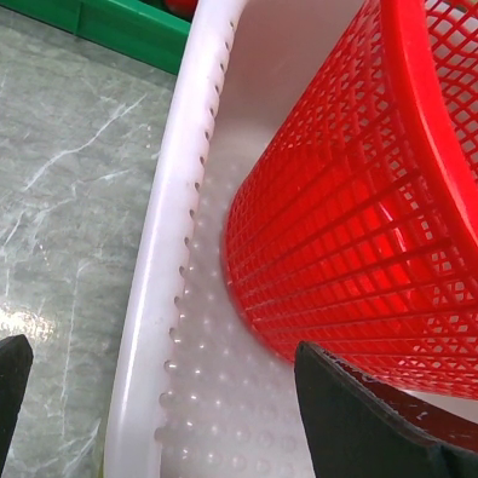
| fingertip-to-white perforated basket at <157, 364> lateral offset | Left: 0.1 cm |
